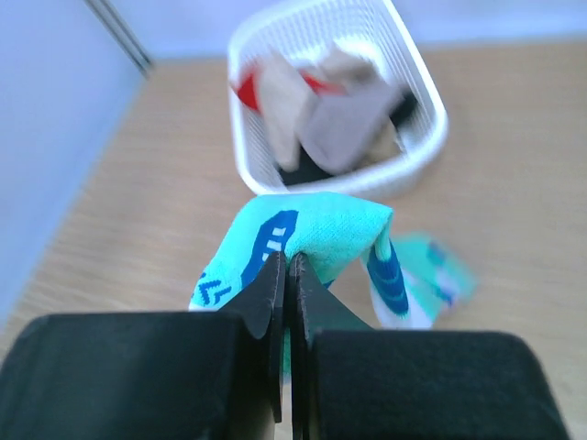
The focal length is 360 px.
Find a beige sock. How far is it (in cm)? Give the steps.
Pixel: (286, 100)
Edge pixels: (274, 52), (298, 144)
Size in pixels = sqrt((298 - 274)**2 + (144 - 52)**2) = 95 px
Actual size ~ 11.5 cm
Distance from the camera = focal length * actual size / size in pixels = 360 * 11.5 / 95 = 43.6 cm
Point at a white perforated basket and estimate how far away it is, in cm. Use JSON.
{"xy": [368, 27], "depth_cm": 55.4}
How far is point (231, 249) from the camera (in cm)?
18.8
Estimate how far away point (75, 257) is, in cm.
55.3
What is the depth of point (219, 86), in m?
0.65
